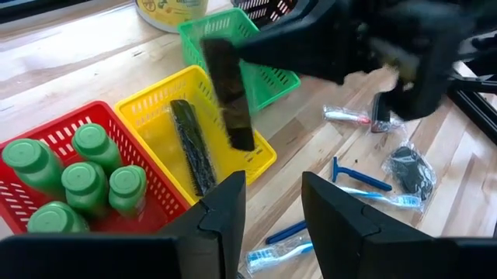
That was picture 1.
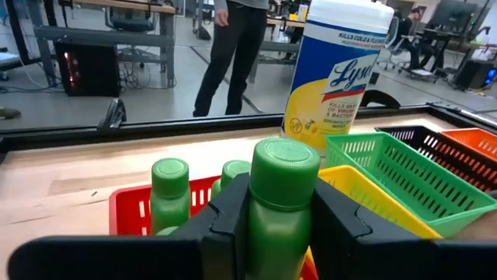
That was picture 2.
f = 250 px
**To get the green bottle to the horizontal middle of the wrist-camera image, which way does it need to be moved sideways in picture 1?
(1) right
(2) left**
1

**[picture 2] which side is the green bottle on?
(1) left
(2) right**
1

